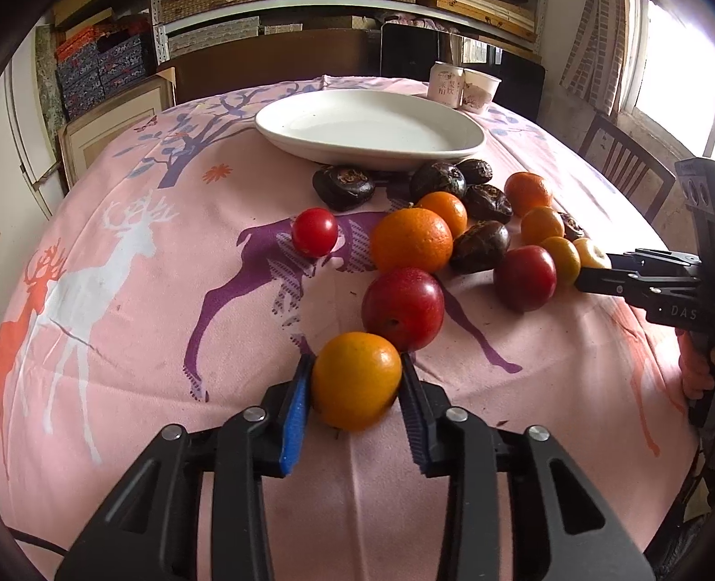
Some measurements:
1. Please compare the point at 590,326 and the white oval plate seen at 367,127 and say which is nearer to the camera. Answer in a sentence.
The nearer one is the point at 590,326.
2. Camera distance of the pink deer tablecloth seen at 131,268? Tell me briefly.
About 6.2 inches from the camera.
3. Give me the difference in range between the point at 435,356 and the small orange seen at 356,381, the first being farther. Tell me briefly.
About 1.6 inches further away.
4. How far does the camera sit from the small red tomato seen at 314,232? Tell me briefly.
Approximately 6.2 inches.
5. Please give distance of the point at 506,207 from the point at 590,326. Tell me briefly.
Around 4.5 inches.
6. Tell me how far it is between the red plum seen at 402,309 and the small red tomato seen at 314,232. Tell me briefly.
Close to 2.9 inches.
7. How far is the red plum seen at 402,309 from where the picture was taken? Tell me briefly.
Roughly 4.5 inches.
